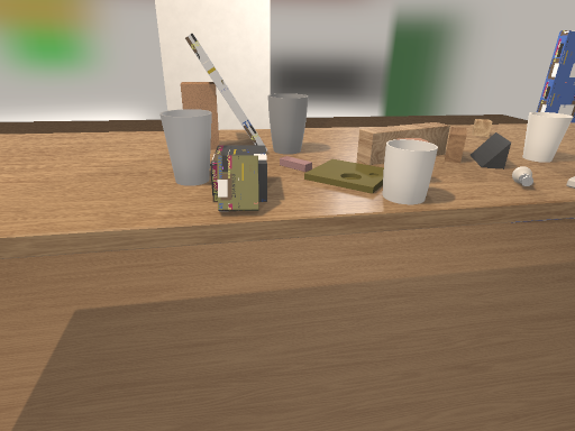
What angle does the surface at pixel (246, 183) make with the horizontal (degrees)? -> 60
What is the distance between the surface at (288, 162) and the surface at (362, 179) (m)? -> 0.148
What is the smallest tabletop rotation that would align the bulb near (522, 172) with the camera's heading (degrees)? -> 18
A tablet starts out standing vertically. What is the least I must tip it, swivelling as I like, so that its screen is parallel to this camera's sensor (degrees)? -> 25
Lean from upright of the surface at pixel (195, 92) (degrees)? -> 0
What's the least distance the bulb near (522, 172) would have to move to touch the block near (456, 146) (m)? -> 0.110
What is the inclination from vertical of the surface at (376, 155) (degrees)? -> 1
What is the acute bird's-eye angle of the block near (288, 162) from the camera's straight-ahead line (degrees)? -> 50
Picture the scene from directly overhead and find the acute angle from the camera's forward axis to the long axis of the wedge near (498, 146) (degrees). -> 12
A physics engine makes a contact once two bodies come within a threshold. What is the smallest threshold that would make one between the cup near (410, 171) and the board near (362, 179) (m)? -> 0.011
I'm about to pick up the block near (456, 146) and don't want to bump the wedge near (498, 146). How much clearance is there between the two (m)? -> 0.017
